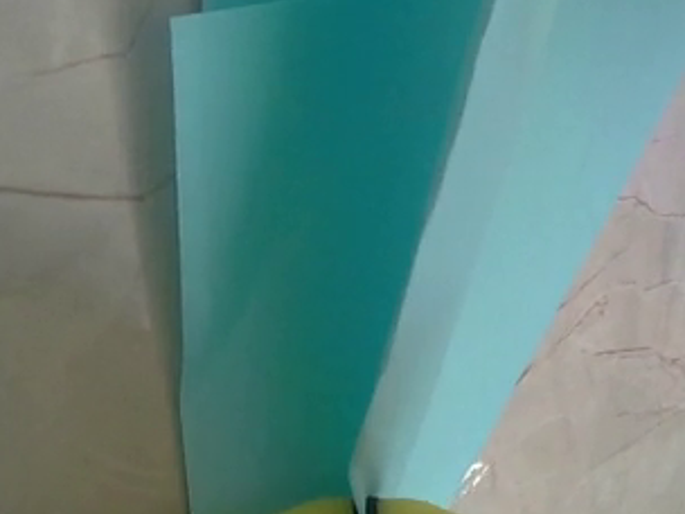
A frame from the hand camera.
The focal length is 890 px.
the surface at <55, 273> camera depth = 7 cm
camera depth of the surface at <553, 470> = 13 cm
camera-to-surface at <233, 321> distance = 8 cm
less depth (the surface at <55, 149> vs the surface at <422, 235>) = The surface at <55, 149>
